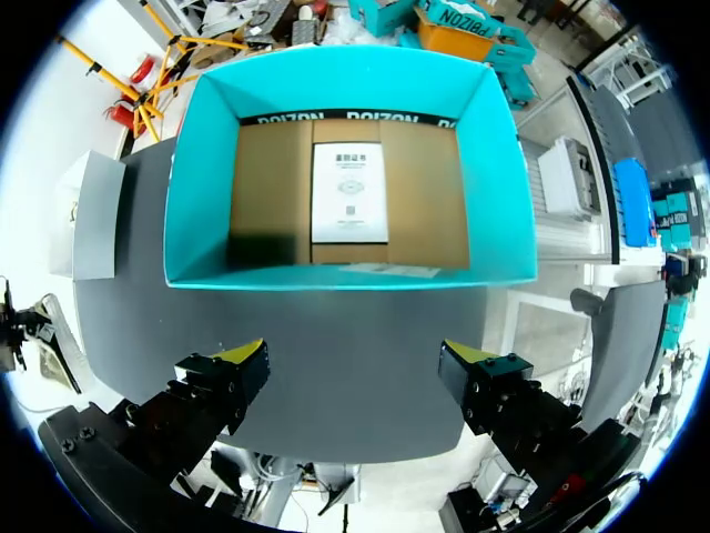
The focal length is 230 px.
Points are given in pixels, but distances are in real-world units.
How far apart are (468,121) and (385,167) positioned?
0.16 metres

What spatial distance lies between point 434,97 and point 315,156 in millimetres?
211

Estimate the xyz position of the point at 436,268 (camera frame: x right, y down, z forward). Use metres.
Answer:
(0.121, 0.006, 0.343)

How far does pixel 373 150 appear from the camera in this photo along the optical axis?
1.132 ft

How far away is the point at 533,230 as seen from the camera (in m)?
0.20

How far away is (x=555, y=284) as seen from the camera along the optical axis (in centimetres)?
103.1

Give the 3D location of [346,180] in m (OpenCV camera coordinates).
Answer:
(-0.016, -0.129, 0.346)

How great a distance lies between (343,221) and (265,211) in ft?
0.41

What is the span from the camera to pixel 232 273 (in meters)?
0.29

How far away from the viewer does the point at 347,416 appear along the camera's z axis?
0.35m

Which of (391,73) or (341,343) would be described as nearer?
(391,73)

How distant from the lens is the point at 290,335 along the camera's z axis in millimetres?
350

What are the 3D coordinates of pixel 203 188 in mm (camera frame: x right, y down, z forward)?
(-207, -102, 256)

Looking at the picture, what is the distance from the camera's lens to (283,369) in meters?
0.35

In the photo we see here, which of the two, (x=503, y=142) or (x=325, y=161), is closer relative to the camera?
(x=503, y=142)

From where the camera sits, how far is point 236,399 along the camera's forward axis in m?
0.07

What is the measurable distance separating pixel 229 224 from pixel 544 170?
1.54 m

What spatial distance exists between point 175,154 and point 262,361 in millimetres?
252

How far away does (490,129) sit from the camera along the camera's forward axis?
0.24 metres

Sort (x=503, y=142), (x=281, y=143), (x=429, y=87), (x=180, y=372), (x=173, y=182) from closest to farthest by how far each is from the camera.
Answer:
1. (x=180, y=372)
2. (x=173, y=182)
3. (x=503, y=142)
4. (x=429, y=87)
5. (x=281, y=143)

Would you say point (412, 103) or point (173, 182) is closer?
point (173, 182)

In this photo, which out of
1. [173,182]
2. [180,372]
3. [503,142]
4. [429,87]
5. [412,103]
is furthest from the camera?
[412,103]

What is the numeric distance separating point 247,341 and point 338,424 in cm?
22.1
